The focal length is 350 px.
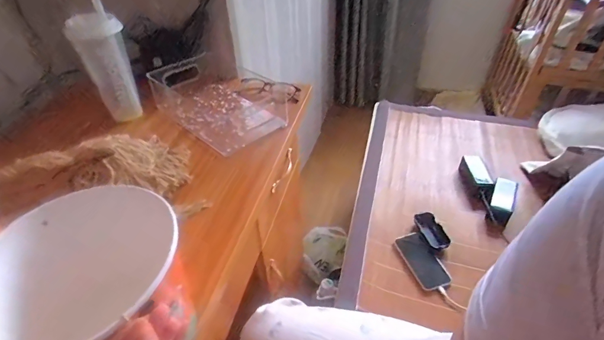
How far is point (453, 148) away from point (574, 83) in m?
0.485

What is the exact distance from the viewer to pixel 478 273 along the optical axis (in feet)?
2.597

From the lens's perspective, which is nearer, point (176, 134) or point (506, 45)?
point (176, 134)

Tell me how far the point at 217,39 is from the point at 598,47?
1186 millimetres

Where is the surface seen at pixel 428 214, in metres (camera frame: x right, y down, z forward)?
(0.321, 0.113, 0.894)

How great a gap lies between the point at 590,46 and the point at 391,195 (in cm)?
83.2

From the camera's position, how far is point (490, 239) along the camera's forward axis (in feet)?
2.778

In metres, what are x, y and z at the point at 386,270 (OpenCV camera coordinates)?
(0.192, 0.228, 0.797)

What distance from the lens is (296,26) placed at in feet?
3.998

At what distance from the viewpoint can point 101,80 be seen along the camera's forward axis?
61.9 centimetres

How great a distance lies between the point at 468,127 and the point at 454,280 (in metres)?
0.574

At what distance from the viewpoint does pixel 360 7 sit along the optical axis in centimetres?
182.8

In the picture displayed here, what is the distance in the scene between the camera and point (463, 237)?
889 millimetres

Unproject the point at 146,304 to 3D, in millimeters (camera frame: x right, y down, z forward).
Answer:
(-114, 99, 259)

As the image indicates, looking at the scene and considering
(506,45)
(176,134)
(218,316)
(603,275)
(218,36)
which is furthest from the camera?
(506,45)

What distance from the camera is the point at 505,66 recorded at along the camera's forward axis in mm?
1578

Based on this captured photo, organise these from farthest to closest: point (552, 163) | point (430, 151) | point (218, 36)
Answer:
1. point (430, 151)
2. point (552, 163)
3. point (218, 36)

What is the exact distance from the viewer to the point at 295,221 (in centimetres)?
111.5

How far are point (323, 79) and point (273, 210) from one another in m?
1.189

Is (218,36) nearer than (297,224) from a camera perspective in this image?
Yes

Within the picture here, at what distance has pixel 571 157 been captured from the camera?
861mm

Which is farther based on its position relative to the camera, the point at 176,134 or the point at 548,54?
the point at 548,54

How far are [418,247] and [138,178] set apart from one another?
0.649m
